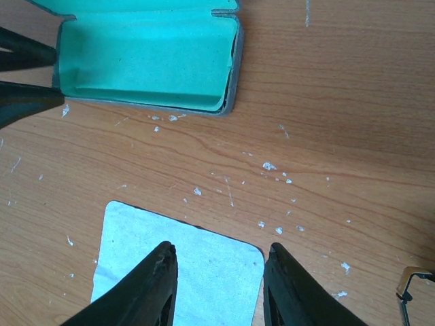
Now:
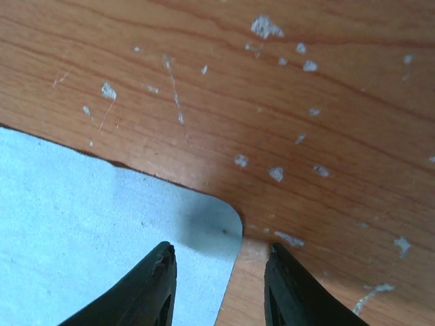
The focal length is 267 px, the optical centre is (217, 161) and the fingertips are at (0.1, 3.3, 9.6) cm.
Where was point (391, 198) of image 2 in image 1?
[334, 241]
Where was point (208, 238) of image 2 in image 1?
[245, 268]
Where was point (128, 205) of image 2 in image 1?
[202, 250]
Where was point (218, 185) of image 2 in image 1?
[250, 237]
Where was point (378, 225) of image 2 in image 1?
[331, 256]
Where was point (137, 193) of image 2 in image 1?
[208, 243]
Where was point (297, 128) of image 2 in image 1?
[286, 208]
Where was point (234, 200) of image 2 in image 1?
[258, 245]
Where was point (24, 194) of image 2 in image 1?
[142, 245]
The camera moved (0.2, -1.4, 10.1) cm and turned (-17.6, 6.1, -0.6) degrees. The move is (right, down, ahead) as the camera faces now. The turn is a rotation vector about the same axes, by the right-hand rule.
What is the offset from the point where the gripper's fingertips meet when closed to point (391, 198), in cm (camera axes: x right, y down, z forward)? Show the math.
Same point in image 1: (334, 241)
Lens distortion: small
Without the rotation = (334, 241) rotated by (17.6, -6.1, 0.6) degrees = (297, 156)
Disparity in x = 297 − 391 = -94 px
Pixels from centre = 297 − 217 = 80 px
Depth = (focal length × move right − pixels from centre × move ahead) ÷ disparity = (267 × 0.2 − 80 × 10.1) ÷ (-94) = (53.4 − 808) ÷ (-94) = -754.6 ÷ (-94) = 8.0 cm
Right of the camera = (x − centre x) × depth ÷ focal length = (391 − 217) × 8.0 ÷ 267 = 5.2 cm
Down from the camera = (y − centre y) × depth ÷ focal length = (198 − 161) × 8.0 ÷ 267 = 1.1 cm
Offset = (right, down, depth) − fingertips = (5.2, 1.1, 8.0) − (0.1, 3.3, 9.6) = (5.1, -2.2, -1.6) cm
If I closed now, would that point be between the fingertips? no
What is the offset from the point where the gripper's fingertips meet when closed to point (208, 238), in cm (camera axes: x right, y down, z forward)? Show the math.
Same point in image 1: (245, 268)
Lens distortion: small
Without the rotation = (245, 268) rotated by (17.6, -6.1, 0.6) degrees = (215, 181)
Disparity in y = 181 − 238 = -57 px
Pixels from centre = 181 − 161 = 20 px
Depth = (focal length × move down − pixels from centre × move ahead) ÷ disparity = (267 × (-1.4) − 20 × 10.1) ÷ (-57) = (-373.8 − 202) ÷ (-57) = -575.8 ÷ (-57) = 10.1 cm
Right of the camera = (x − centre x) × depth ÷ focal length = (208 − 217) × 10.1 ÷ 267 = -0.3 cm
Down from the camera = (y − centre y) × depth ÷ focal length = (238 − 161) × 10.1 ÷ 267 = 2.9 cm
Offset = (right, down, depth) − fingertips = (-0.3, 2.9, 10.1) − (0.1, 3.3, 9.6) = (-0.4, -0.4, 0.5) cm
If I closed now, would that point be between the fingertips? maybe
